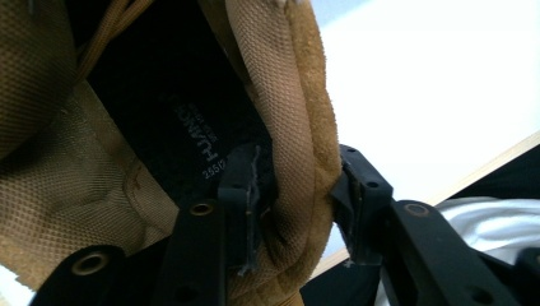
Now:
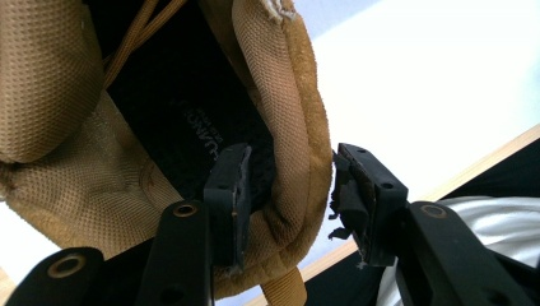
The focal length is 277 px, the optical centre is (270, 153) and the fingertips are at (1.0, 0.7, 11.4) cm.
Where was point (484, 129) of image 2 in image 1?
[494, 129]
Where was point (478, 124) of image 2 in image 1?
[487, 124]
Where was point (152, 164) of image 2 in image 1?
[138, 165]
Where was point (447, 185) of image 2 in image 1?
[454, 186]
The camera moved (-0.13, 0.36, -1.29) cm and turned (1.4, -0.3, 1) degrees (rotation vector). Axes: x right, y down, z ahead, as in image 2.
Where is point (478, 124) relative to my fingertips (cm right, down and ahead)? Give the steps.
In image 1: (487, 124)
Lens distortion: small
With the camera's turn undone = (487, 124) rotated by (-1.4, 0.3, -1) degrees = (488, 127)
Disparity in x = 488 - 478 = 10 px
Pixels from centre = 488 - 270 = 218 px
Depth = (focal length * move right - pixels from centre * move ahead) / disparity = (277 * (-0.13) - 218 * (-1.29)) / 10 = (-36.01 - (-281.22)) / 10 = 245.21 / 10 = 24.5 cm
Right of the camera ≈ 18.6 cm
Down from the camera ≈ -2.6 cm
Offset = (right, down, depth) - fingertips = (18.6, -2.6, 24.5) - (1.0, 0.7, 11.4) = (17.6, -3.3, 13.1) cm
If I closed now, would that point be between the fingertips? no
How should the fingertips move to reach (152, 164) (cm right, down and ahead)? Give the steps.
In image 1: (138, 165)
Lens distortion: small
With the camera's turn undone = (138, 165) rotated by (-1.4, 0.3, -1) degrees = (140, 174)
Disparity in x = 140 - 152 = -12 px
Pixels from centre = 140 - 270 = -130 px
Depth = (focal length * move right - pixels from centre * move ahead) / disparity = (277 * (-0.13) - (-130) * (-1.29)) / (-12) = (-36.01 - 167.7) / (-12) = -203.71 / (-12) = 17.0 cm
Right of the camera = (x - centre x) * depth / focal length = (152 - 270) * 17.0 / 277 = -7.2 cm
Down from the camera = (y - centre y) * depth / focal length = (164 - 153) * 17.0 / 277 = 0.7 cm
Offset = (right, down, depth) - fingertips = (-7.2, 0.7, 17.0) - (1.0, 0.7, 11.4) = (-8.2, 0.0, 5.6) cm
If I closed now, would that point be between the fingertips? no
